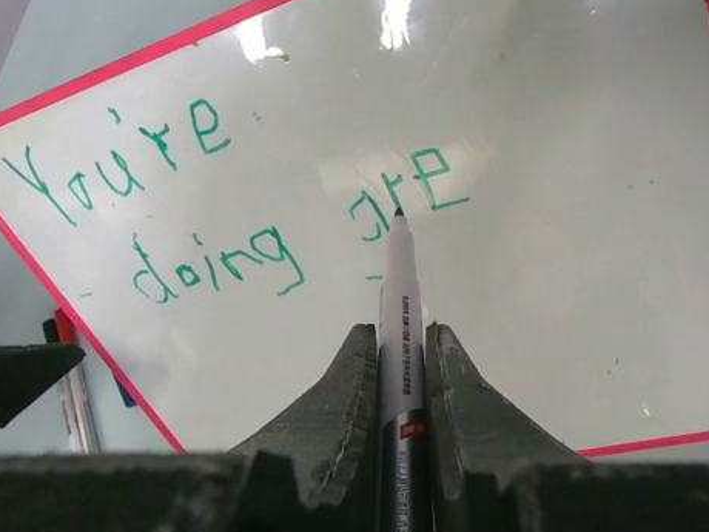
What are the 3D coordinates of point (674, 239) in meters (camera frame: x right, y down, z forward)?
(0.140, -0.012, 0.280)

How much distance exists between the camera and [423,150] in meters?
0.281

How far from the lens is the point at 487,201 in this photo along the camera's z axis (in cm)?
28.8

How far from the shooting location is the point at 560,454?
0.080m

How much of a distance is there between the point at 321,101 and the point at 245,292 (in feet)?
0.378

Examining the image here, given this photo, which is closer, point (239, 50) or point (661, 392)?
point (239, 50)

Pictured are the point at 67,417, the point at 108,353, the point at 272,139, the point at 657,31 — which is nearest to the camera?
the point at 657,31

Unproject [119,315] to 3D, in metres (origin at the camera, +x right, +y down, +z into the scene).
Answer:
(-0.129, 0.027, 0.377)

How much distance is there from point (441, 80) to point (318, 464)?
0.214 metres

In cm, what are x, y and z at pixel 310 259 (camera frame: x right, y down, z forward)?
(-2.1, -0.3, 32.6)

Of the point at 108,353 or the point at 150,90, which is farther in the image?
the point at 108,353

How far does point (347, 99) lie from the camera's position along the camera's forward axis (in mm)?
275

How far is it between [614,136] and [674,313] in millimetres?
96

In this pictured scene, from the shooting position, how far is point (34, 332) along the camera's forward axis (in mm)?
613

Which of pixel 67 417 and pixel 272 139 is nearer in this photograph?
pixel 272 139

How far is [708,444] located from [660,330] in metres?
0.094

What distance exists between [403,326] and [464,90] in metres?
0.157

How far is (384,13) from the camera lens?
9.93 inches

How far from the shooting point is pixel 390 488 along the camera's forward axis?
102 millimetres

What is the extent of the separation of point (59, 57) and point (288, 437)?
69.5 centimetres

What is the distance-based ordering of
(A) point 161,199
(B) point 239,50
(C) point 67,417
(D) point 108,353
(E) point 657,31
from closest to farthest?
1. (E) point 657,31
2. (B) point 239,50
3. (A) point 161,199
4. (D) point 108,353
5. (C) point 67,417

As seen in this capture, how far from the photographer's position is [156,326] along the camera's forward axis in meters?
0.375

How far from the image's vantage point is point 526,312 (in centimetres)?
31.6
